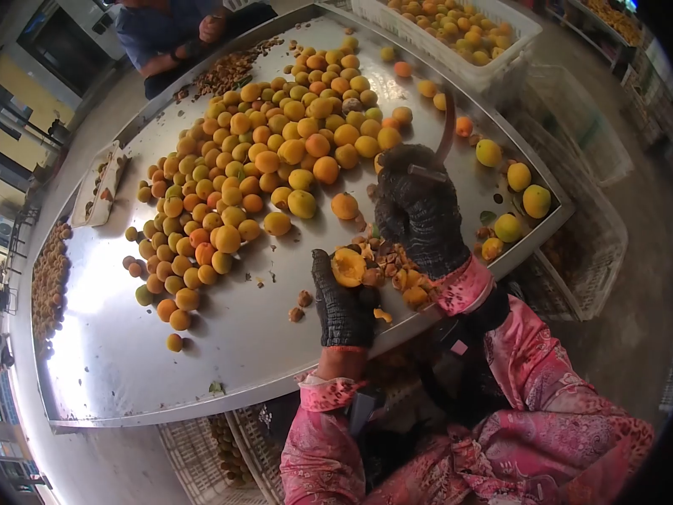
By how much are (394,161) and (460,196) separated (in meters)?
0.25

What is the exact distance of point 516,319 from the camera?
23.2cm

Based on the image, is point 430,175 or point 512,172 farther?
point 512,172

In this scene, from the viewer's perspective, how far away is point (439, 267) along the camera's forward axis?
24.4cm

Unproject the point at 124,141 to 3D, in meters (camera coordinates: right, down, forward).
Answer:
(-0.807, -0.418, 0.672)

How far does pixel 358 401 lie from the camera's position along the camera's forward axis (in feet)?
0.84

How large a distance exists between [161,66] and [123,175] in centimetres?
42.1

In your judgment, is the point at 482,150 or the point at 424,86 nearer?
the point at 482,150

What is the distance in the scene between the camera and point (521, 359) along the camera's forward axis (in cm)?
22.9

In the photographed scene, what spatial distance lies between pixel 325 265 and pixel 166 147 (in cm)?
67.0

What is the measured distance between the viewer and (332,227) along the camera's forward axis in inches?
18.73

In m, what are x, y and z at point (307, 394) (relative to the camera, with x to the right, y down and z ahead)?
(-0.032, 0.172, 0.276)

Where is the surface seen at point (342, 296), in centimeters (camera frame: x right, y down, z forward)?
(0.7, 5.1, 29.9)

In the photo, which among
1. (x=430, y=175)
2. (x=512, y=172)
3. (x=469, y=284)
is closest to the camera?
(x=430, y=175)

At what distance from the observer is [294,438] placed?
26.7 centimetres

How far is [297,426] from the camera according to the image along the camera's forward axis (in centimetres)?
27.5

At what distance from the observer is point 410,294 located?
0.35m

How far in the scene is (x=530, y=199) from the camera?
1.079ft

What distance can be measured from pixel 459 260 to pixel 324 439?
0.26m

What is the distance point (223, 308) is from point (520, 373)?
48.0cm

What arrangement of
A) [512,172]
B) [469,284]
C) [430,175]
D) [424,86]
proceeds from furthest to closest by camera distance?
[424,86]
[512,172]
[469,284]
[430,175]

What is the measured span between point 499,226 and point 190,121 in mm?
817

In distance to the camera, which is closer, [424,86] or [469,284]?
[469,284]
